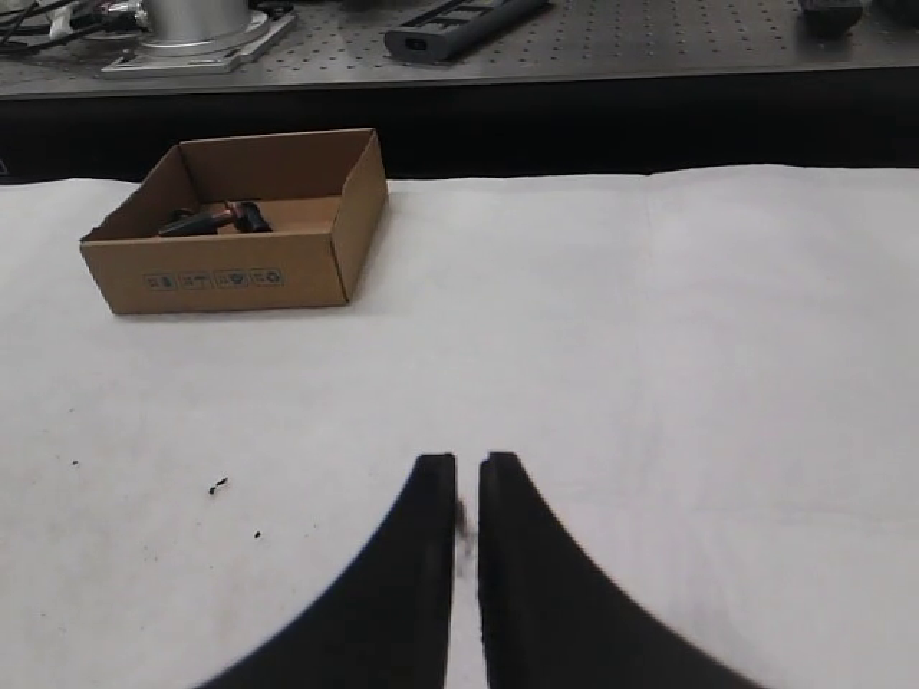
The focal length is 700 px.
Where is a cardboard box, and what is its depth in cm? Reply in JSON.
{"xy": [318, 183], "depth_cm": 51.6}
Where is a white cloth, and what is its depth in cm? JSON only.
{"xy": [687, 345], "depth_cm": 36.2}
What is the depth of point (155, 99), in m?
0.581
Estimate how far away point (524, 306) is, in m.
0.402
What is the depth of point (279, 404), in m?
0.354
